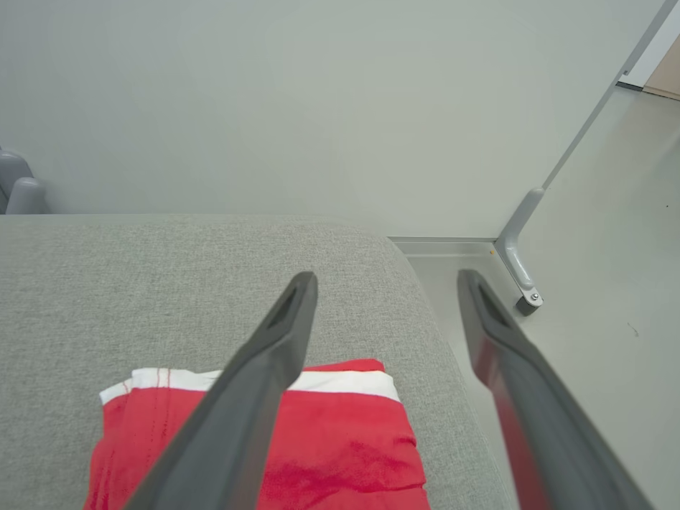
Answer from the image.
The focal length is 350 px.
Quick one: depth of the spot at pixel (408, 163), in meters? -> 0.686 m
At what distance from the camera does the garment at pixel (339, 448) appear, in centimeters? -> 19.8 cm
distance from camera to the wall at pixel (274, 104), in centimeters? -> 55.5 cm
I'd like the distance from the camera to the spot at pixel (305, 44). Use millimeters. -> 497 mm
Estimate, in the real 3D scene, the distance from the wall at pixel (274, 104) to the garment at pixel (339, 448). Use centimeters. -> 50.5 cm
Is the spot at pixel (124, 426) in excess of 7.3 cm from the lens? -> Yep
